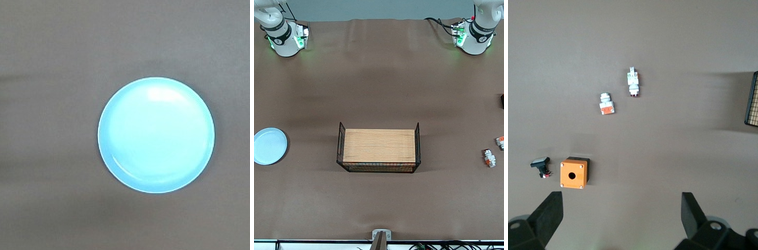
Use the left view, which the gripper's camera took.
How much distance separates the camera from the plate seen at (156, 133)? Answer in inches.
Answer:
Approx. 24.2 in
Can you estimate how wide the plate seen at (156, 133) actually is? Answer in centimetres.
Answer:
Approx. 18.8 cm
